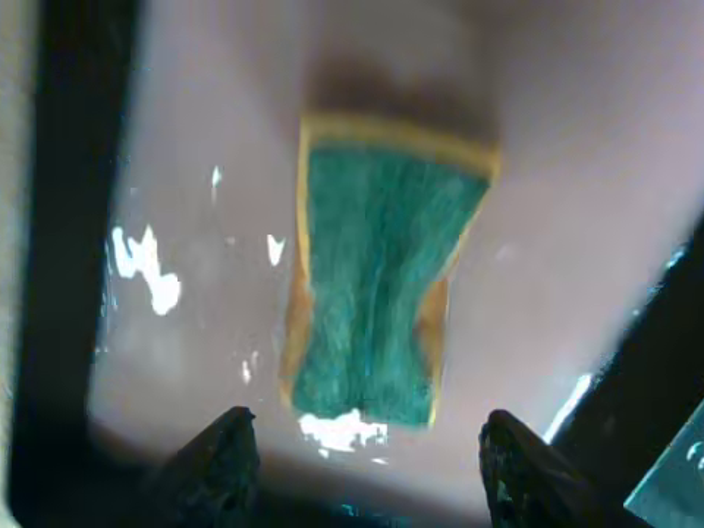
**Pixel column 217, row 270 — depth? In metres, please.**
0.151 m

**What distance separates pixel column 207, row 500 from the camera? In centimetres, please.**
7.0 cm

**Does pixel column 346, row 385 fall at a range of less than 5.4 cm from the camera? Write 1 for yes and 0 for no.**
0

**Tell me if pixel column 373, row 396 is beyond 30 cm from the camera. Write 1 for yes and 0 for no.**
0

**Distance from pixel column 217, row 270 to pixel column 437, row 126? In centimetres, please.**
7.9 cm

